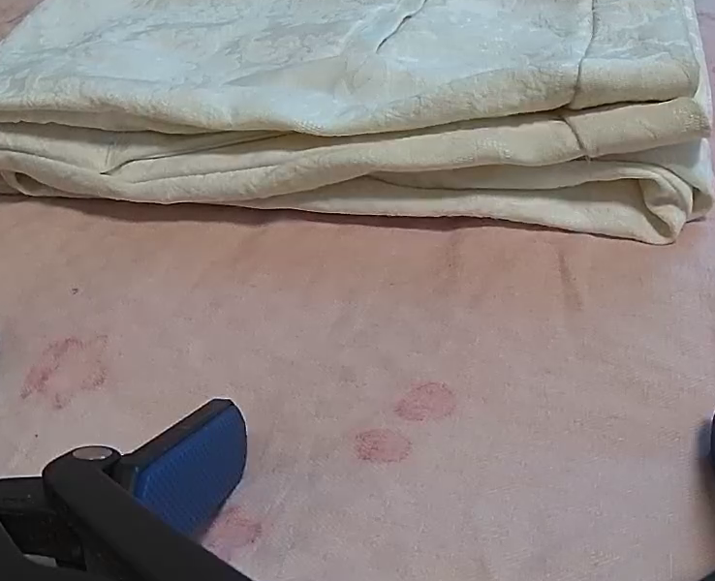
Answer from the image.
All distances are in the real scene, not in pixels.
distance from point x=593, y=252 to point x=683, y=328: 3.5 centimeters
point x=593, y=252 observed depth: 18.4 centimeters
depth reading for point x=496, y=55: 21.8 centimeters
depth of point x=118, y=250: 20.7 centimeters
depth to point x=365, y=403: 15.8 centimeters
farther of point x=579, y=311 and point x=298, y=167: Point x=298, y=167
